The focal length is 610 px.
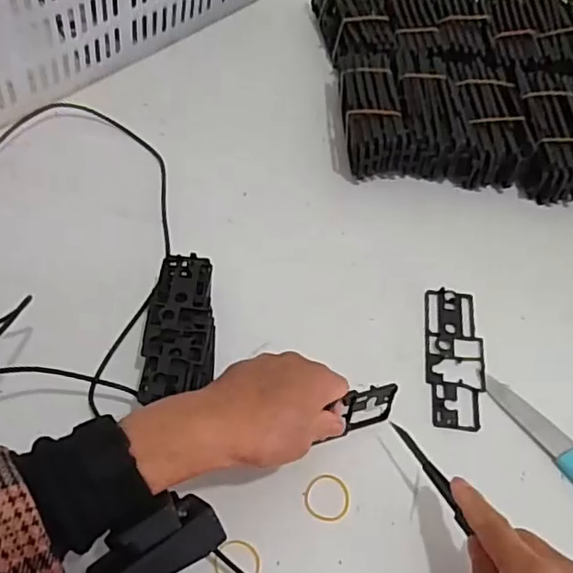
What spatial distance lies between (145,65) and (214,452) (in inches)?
18.92

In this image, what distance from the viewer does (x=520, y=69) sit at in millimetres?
628

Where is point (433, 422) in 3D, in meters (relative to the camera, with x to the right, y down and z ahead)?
(0.107, 0.104, 0.440)

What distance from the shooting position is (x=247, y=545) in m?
0.376

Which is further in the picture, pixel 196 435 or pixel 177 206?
pixel 177 206

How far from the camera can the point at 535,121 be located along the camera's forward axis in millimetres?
579

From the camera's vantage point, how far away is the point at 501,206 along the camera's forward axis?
0.578 meters

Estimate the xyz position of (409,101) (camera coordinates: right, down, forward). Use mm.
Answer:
(108, -156, 582)

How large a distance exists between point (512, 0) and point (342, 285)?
1.278 feet

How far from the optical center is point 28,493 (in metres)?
0.267

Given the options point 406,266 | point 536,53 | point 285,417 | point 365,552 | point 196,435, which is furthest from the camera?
point 536,53

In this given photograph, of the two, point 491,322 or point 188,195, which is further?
point 188,195

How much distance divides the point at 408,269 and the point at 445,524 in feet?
0.700

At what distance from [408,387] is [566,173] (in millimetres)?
249

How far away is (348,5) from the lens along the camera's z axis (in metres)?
0.664

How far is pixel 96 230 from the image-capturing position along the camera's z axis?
0.523 meters

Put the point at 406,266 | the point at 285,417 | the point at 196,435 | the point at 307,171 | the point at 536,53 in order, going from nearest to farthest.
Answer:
the point at 196,435, the point at 285,417, the point at 406,266, the point at 307,171, the point at 536,53

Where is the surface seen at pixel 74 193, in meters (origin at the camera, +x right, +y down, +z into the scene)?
(-0.185, -0.074, 0.540)

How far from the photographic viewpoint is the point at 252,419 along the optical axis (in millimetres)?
321

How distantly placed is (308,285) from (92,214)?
19.5 centimetres

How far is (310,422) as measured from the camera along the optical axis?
1.169 ft

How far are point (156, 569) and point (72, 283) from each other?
0.269 metres

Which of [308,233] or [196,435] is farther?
[308,233]
